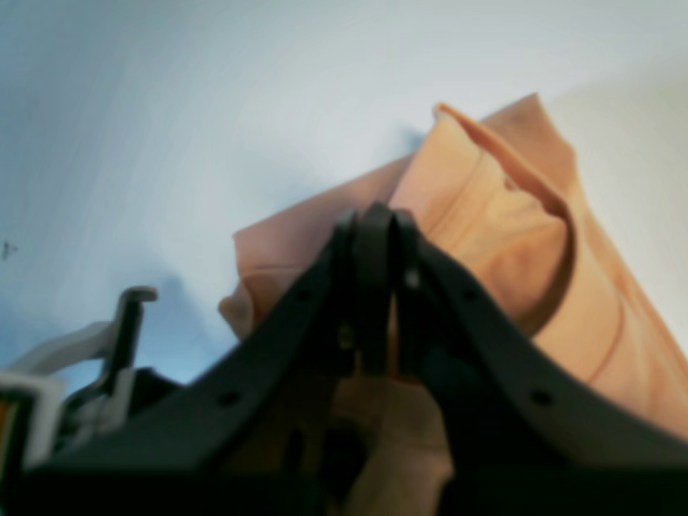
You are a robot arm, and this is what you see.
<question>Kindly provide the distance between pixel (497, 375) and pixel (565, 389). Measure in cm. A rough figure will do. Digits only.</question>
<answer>1</answer>
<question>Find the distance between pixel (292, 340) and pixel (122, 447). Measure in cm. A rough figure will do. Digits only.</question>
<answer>3</answer>
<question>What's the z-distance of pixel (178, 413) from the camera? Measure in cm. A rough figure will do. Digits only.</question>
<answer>6</answer>
